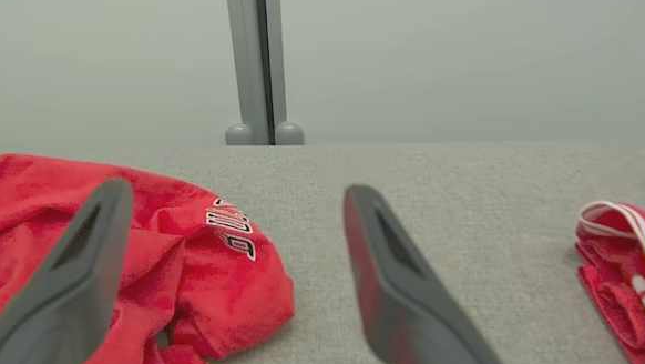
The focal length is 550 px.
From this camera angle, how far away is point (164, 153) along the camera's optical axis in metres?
0.471

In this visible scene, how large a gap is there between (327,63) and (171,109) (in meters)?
0.229

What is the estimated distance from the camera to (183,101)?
743mm

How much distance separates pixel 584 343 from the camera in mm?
277

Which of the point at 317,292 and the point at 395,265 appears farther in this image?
the point at 317,292

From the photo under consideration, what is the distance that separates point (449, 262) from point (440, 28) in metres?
0.436

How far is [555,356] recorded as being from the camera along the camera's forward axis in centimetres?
27.0

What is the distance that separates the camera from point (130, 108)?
2.465ft

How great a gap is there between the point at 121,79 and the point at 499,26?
0.496 m

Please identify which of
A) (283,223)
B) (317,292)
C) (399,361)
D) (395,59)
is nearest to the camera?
(399,361)

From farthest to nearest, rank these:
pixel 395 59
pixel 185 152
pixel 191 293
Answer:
pixel 395 59 > pixel 185 152 > pixel 191 293

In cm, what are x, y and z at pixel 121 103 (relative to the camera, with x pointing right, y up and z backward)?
(-29.0, 11.4, -74.8)

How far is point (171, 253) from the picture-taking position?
0.250 meters

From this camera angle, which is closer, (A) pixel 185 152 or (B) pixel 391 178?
(B) pixel 391 178

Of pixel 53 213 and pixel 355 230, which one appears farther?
pixel 53 213

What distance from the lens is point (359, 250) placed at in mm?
96

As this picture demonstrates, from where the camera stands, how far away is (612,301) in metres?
0.292

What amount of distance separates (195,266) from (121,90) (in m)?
0.550

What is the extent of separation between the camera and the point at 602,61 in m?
0.696

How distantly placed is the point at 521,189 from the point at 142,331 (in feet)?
0.924

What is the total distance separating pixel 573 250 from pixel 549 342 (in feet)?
0.256

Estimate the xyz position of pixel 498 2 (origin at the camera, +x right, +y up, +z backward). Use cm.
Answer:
(20.4, 21.2, -66.5)

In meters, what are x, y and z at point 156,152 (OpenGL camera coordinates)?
(-0.149, 0.027, -0.473)
